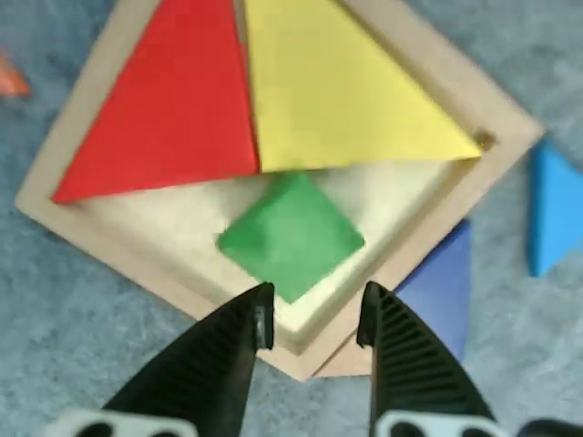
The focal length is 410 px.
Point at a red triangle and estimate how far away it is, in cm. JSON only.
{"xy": [173, 109], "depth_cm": 12.1}
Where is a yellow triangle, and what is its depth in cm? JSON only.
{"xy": [337, 92], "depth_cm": 12.0}
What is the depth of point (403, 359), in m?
0.092
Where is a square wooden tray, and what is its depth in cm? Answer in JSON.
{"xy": [86, 223], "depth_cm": 13.5}
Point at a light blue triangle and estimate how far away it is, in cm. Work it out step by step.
Pixel: (555, 209)
Opposite edges: (554, 146), (554, 264)
Size in pixels = 264 - 146 = 118 px
Actual size ≈ 4.1 cm
Distance from the camera = focal length × actual size / size in pixels = 410 × 4.1 / 118 = 14.2 cm
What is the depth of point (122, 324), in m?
0.159
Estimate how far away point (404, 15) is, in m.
0.114
